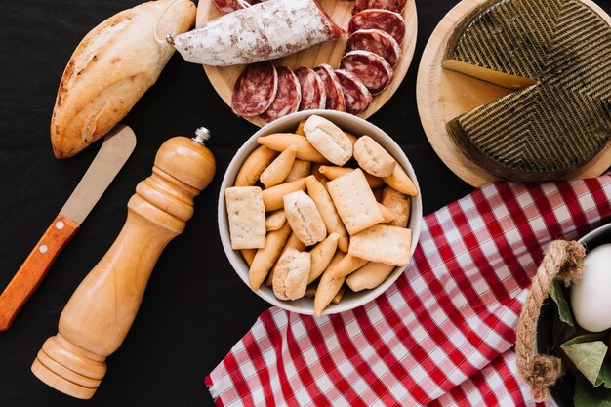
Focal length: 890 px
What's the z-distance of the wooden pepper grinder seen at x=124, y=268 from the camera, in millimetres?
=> 691 mm or so.
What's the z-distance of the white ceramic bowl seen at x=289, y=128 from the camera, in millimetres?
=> 661 mm or so.
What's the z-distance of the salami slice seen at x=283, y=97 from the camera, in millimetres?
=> 689 mm or so.
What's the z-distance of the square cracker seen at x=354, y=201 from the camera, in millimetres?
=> 626 mm or so.
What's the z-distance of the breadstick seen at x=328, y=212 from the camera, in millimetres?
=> 637 mm or so.
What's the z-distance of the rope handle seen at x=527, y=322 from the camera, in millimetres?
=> 590 mm or so.
